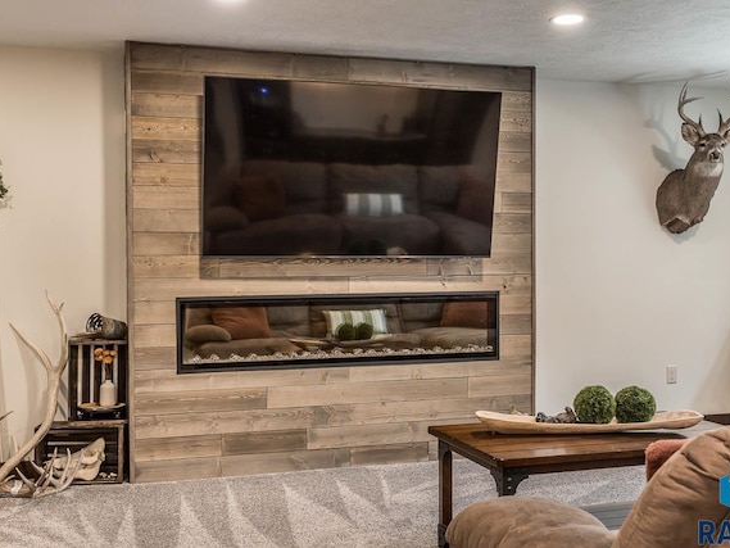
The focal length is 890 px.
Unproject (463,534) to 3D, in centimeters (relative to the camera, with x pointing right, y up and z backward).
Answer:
(28, -75, -255)

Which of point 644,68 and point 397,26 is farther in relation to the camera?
point 644,68

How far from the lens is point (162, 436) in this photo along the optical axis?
478 cm

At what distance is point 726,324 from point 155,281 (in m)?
3.95

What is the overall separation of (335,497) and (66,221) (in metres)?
2.12

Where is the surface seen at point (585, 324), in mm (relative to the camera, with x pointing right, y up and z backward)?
(1459, -331, -5858)

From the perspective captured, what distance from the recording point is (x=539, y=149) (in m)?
5.72

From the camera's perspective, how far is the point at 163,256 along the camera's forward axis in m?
4.76

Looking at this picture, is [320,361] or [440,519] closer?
[440,519]

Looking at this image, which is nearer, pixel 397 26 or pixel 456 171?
pixel 397 26

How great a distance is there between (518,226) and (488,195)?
305 millimetres

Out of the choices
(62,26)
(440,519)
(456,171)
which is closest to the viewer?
(440,519)

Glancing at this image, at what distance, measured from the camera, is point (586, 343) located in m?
5.86

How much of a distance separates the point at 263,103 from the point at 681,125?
290 cm

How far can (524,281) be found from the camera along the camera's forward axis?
5.41 meters

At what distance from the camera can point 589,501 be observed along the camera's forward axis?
4417 mm

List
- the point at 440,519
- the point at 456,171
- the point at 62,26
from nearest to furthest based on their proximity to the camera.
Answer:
the point at 440,519 < the point at 62,26 < the point at 456,171

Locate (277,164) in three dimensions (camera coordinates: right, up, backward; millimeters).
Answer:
(-477, 597, -4848)

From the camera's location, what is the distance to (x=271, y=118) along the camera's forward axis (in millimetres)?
4789

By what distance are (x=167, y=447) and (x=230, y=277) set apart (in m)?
0.98

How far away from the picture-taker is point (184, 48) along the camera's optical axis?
4.75 metres

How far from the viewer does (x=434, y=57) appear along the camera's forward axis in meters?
5.06

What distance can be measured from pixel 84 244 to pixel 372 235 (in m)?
1.61
